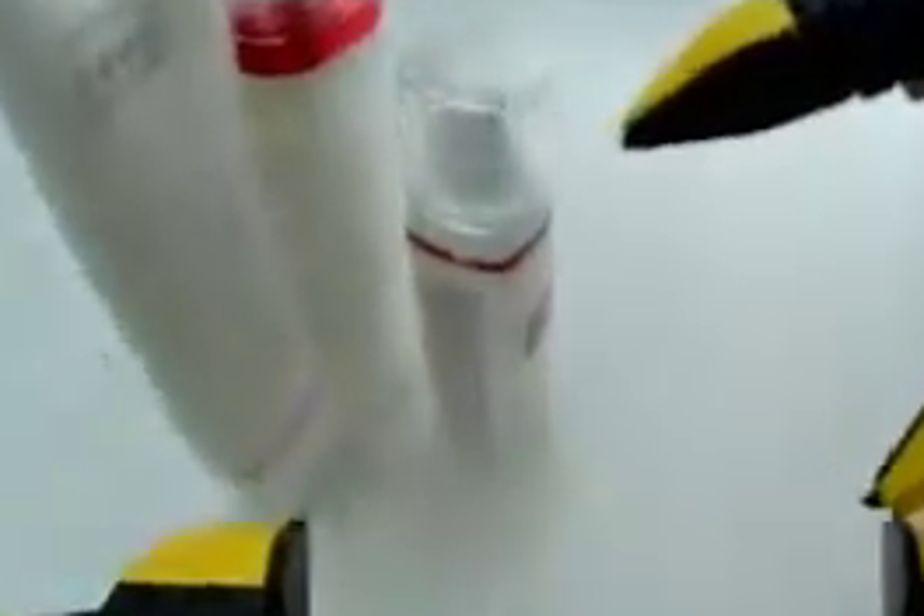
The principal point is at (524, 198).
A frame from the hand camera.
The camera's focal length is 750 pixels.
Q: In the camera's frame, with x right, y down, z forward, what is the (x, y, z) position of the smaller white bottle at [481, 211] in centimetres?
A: -1.9, 0.1, 15.6
